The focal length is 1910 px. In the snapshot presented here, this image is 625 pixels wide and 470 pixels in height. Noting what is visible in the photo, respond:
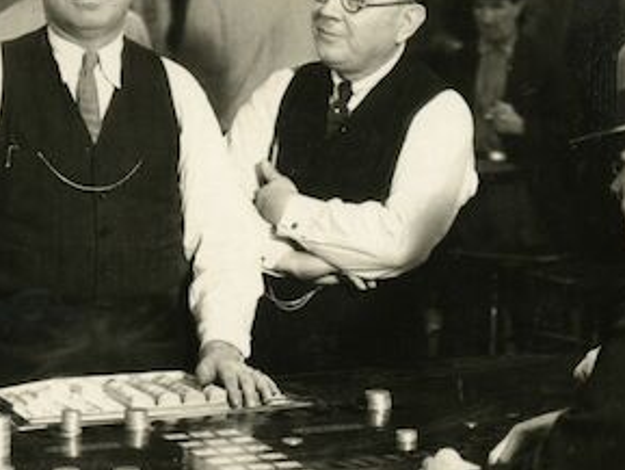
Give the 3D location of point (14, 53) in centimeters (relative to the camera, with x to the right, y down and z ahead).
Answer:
(-65, -40, 421)

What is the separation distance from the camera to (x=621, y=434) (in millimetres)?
2629

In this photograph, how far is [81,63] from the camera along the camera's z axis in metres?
4.23

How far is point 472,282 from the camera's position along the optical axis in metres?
7.61

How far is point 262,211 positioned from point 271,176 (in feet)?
0.34

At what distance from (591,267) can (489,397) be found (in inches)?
129

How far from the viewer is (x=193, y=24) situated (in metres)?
6.54

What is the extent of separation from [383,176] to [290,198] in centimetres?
24

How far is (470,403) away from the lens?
3.74 metres

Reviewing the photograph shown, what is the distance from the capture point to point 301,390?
12.6ft

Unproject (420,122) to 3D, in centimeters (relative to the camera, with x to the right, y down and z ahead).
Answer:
(26, -27, 465)

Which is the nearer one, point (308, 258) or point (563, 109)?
point (308, 258)

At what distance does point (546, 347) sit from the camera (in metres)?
7.42

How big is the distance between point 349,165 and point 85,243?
0.80 metres

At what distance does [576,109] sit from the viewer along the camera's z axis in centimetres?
771

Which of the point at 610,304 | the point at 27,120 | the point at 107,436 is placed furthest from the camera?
the point at 610,304

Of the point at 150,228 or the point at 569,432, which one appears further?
the point at 150,228

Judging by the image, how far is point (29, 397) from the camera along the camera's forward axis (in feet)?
11.8

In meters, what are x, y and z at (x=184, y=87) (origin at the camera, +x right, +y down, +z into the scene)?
(-0.29, -0.33, 4.30)

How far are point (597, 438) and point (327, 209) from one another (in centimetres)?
200

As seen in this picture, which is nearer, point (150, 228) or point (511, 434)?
point (511, 434)

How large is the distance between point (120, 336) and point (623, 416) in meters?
1.80

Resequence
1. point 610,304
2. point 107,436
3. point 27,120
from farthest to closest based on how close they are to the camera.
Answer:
1. point 610,304
2. point 27,120
3. point 107,436
